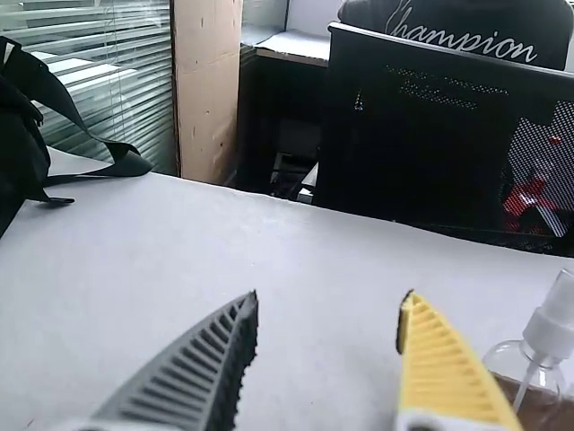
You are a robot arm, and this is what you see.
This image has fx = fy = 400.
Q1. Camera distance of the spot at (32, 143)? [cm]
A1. approx. 46.1 cm

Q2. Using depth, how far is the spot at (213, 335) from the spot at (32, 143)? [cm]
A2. approx. 46.6 cm

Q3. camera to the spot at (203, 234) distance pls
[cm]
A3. approx. 43.9 cm

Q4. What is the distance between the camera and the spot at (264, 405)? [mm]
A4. approx. 279 mm

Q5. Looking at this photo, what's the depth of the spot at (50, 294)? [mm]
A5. approx. 339 mm

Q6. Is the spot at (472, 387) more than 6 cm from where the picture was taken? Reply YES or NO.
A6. YES

